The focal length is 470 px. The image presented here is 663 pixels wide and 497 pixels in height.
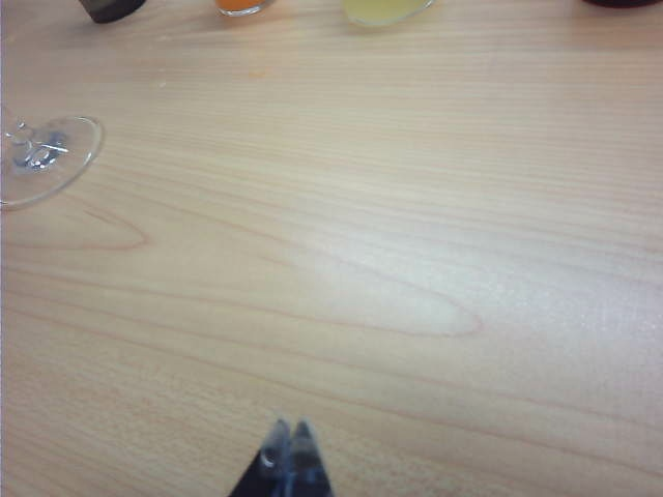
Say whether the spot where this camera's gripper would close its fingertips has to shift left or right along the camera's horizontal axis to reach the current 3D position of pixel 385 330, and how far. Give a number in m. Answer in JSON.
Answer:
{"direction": "right", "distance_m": 0.025}

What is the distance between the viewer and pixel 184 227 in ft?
0.71

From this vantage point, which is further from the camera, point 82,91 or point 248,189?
point 82,91

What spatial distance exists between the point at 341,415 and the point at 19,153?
267 millimetres

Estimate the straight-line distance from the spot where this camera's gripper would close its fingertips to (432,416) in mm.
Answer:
59

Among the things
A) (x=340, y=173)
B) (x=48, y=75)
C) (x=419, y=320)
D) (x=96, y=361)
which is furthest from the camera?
(x=48, y=75)

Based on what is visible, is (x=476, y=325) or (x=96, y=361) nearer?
(x=476, y=325)

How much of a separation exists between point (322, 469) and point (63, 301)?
0.14 metres

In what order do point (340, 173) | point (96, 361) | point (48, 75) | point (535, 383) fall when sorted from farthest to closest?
point (48, 75) → point (340, 173) → point (96, 361) → point (535, 383)

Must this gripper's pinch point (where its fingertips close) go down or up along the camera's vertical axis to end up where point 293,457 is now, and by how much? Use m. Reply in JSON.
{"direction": "down", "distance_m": 0.026}

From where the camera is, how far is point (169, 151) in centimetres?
25.5

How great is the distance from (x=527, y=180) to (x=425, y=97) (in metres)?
0.07

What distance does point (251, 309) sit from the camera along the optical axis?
7.08 inches

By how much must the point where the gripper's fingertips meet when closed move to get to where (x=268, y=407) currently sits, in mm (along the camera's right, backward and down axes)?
(-14, -59, 15)

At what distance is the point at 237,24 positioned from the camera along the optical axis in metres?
0.32

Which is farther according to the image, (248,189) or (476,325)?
(248,189)

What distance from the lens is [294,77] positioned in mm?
267

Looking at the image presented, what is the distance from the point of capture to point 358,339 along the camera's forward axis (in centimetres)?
16.1

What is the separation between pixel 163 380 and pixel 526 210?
14.7 centimetres

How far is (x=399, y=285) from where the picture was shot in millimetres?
170

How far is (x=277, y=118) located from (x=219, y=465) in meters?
0.17

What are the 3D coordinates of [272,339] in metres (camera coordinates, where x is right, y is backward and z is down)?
(-0.023, -0.170, 0.033)

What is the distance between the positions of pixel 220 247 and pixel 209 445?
0.269 feet

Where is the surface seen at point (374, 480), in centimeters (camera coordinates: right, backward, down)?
(1.0, -13.4, 6.6)

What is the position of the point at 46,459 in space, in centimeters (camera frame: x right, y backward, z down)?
(-10.2, -16.4, 7.4)

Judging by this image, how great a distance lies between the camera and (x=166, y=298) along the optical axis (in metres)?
0.19

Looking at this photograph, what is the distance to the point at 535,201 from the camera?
6.93 inches
